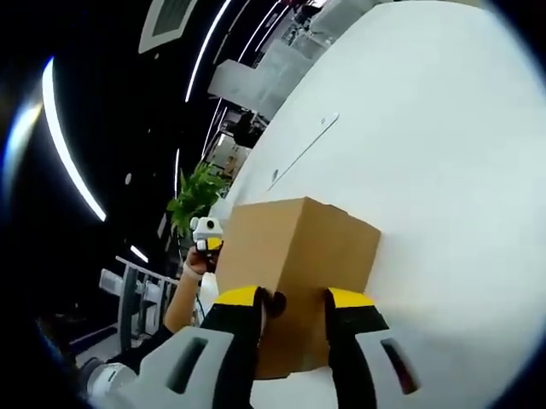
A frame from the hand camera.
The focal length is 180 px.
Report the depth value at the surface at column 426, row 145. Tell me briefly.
Estimated at 13cm.
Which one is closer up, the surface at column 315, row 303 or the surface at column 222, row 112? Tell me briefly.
Looks like the surface at column 315, row 303.
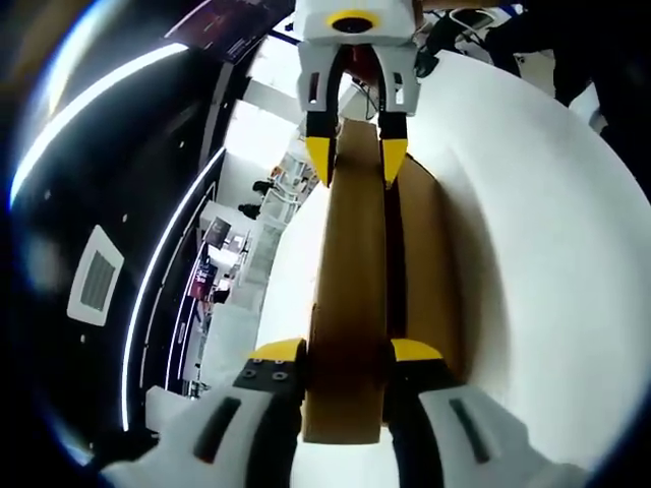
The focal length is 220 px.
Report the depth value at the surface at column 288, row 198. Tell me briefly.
Estimated at 342cm.
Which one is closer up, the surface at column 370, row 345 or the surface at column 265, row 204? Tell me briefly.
Looks like the surface at column 370, row 345.
